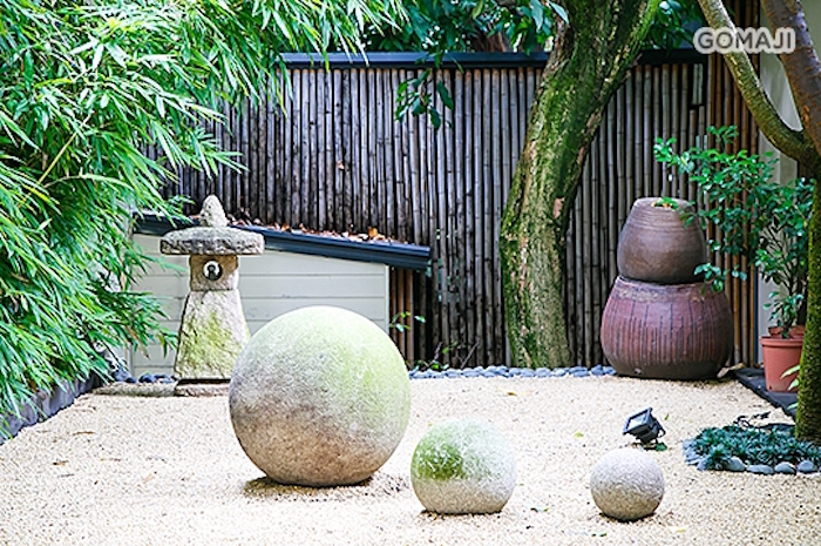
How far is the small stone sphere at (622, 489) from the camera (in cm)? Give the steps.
Opposite edges: (588, 483), (665, 483)
Real size ≈ 22.8 cm
Size in pixels = 665 - 588 = 77 px
Focal length ≈ 2080 px
Depth = focal length × real size / size in pixels = 2080 × 22.8 / 77 = 615.9 cm
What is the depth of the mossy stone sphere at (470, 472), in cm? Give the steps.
Opposite edges: (410, 466), (515, 466)
Real size ≈ 32.3 cm
Size in pixels = 515 - 410 = 105 px
Depth = focal length × real size / size in pixels = 2080 × 32.3 / 105 = 639.8 cm
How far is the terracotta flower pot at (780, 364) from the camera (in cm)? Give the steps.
Opposite edges: (779, 336), (779, 392)
Real size ≈ 28.2 cm
Size in pixels = 392 - 336 = 56 px
Depth = focal length × real size / size in pixels = 2080 × 28.2 / 56 = 1047.4 cm
